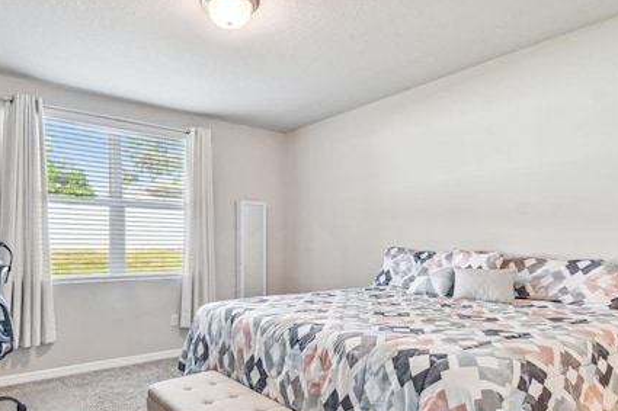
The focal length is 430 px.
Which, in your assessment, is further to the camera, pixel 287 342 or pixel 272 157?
pixel 272 157

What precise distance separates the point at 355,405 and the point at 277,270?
3.69 metres

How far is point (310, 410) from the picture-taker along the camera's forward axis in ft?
5.85

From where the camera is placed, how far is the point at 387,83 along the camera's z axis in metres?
4.01

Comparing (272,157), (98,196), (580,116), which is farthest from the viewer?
(272,157)

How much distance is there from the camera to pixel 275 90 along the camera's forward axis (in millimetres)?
3987

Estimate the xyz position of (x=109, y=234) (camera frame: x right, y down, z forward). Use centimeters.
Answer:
(-192, 28, 386)

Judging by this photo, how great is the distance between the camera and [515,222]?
11.2 ft

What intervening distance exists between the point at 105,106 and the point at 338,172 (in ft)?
8.09

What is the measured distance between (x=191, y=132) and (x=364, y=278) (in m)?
2.33

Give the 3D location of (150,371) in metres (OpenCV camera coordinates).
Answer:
(-1.46, 1.52, 3.62)

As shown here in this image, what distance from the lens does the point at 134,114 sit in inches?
162

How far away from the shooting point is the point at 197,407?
1795mm

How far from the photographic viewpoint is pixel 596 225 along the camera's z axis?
3034 mm

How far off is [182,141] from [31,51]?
5.50ft

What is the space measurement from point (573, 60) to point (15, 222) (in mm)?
4281

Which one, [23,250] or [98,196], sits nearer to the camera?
[23,250]

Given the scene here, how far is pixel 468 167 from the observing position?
12.2 feet

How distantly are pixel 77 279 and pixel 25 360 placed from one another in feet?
2.62

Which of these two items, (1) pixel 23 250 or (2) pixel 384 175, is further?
(2) pixel 384 175

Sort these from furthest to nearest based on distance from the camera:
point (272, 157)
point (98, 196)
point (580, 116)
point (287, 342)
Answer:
1. point (272, 157)
2. point (98, 196)
3. point (580, 116)
4. point (287, 342)

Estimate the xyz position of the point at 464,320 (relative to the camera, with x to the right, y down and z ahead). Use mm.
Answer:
(770, 588, 2227)

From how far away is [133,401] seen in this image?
2889 millimetres
